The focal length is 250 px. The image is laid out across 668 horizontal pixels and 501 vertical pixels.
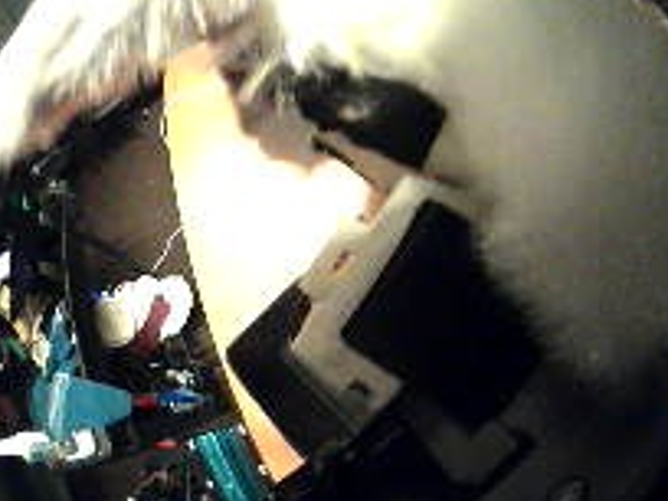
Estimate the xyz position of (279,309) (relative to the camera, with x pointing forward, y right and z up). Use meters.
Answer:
(0.291, -0.064, -0.073)

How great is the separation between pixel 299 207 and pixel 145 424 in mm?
723

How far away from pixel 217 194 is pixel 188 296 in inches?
24.78

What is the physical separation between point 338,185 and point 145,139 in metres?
2.652

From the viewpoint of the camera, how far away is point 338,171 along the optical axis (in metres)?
0.710

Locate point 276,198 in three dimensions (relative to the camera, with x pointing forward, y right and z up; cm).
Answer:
(67.1, -16.0, 14.9)

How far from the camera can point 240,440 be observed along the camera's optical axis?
1.483ft

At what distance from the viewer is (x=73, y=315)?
1.281ft

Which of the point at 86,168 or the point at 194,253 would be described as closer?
the point at 194,253

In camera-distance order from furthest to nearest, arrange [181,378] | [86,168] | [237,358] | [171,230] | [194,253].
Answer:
[86,168], [171,230], [181,378], [194,253], [237,358]

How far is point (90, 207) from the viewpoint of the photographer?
1613 mm

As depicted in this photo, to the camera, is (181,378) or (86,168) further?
(86,168)

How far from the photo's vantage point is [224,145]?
0.777 m

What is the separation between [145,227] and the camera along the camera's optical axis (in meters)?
1.534

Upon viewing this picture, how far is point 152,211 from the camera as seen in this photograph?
1.597 metres

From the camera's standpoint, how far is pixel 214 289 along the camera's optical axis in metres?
0.563

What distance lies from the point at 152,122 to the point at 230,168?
2579 mm

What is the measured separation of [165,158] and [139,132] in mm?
879

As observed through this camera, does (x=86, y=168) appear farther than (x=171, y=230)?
Yes

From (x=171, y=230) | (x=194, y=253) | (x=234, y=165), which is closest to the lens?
(x=194, y=253)

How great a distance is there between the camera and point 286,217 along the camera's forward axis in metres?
0.645

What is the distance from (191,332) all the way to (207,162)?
0.999 metres

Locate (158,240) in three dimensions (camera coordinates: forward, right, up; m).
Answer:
(1.487, -1.263, 0.049)
